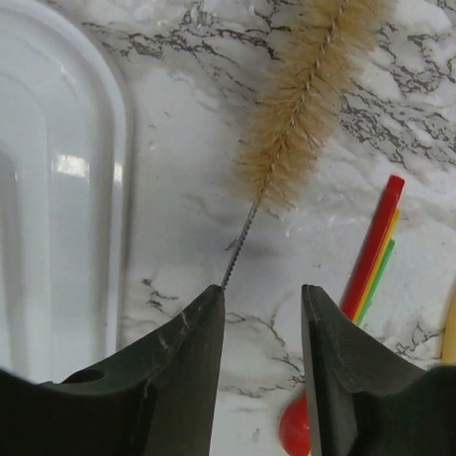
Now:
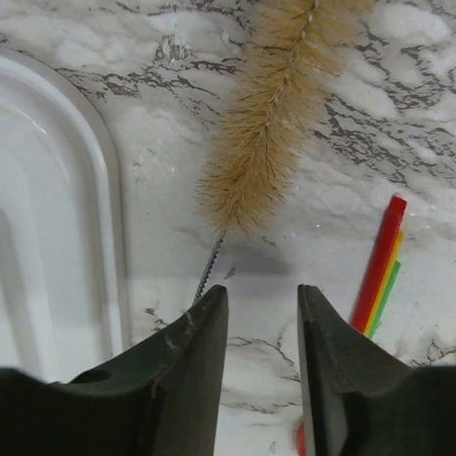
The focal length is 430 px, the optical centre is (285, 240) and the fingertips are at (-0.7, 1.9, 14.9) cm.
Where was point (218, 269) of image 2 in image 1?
[220, 240]
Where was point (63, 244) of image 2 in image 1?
[73, 200]
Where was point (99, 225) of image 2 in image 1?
[110, 182]
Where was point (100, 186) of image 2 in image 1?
[116, 142]
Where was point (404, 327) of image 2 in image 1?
[392, 309]
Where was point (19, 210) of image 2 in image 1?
[32, 161]
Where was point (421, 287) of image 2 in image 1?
[411, 268]
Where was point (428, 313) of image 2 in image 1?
[416, 294]
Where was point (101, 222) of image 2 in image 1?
[113, 179]
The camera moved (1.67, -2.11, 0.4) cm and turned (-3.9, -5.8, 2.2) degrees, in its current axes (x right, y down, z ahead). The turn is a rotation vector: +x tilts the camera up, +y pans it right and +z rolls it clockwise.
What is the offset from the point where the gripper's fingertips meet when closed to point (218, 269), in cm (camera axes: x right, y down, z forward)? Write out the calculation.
Match in image 1: (220, 240)
Lens distortion: small
Without the rotation = (220, 240) rotated by (3.9, 5.8, -2.2) degrees = (263, 212)
Parallax in y = 212 − 269 = -57 px
Pixels from centre = 212 − 240 = -28 px
Depth = (focal length × move down − pixels from centre × move ahead) ÷ parallax = (430 × (-2.11) − (-28) × 0.4) ÷ (-57) = (-907.3 − (-11.2)) ÷ (-57) = -896.1 ÷ (-57) = 15.7 cm
Right of the camera = (x − centre x) × depth ÷ focal length = (218 − 285) × 15.7 ÷ 430 = -2.4 cm
Down from the camera = (y − centre y) × depth ÷ focal length = (269 − 240) × 15.7 ÷ 430 = 1.1 cm
From the fingertips = (right, down, depth) − fingertips = (-2.4, 1.1, 15.7) − (-0.7, 1.9, 14.9) = (-1.7, -0.8, 0.8) cm
Is that point where the fingertips would close? maybe
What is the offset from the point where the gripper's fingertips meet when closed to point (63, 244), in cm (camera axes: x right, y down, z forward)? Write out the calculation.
Match in image 1: (73, 200)
Lens distortion: small
Without the rotation = (73, 200) rotated by (3.9, 5.8, -2.2) degrees = (121, 180)
Parallax in y = 180 − 244 = -64 px
Pixels from centre = 180 − 240 = -60 px
Depth = (focal length × move down − pixels from centre × move ahead) ÷ parallax = (430 × (-2.11) − (-60) × 0.4) ÷ (-64) = (-907.3 − (-24)) ÷ (-64) = -883.3 ÷ (-64) = 13.8 cm
Right of the camera = (x − centre x) × depth ÷ focal length = (63 − 285) × 13.8 ÷ 430 = -7.1 cm
Down from the camera = (y − centre y) × depth ÷ focal length = (244 − 240) × 13.8 ÷ 430 = 0.1 cm
From the fingertips = (right, down, depth) − fingertips = (-7.1, 0.1, 13.8) − (-0.7, 1.9, 14.9) = (-6.4, -1.8, -1.1) cm
Is that point where the fingertips would close? no
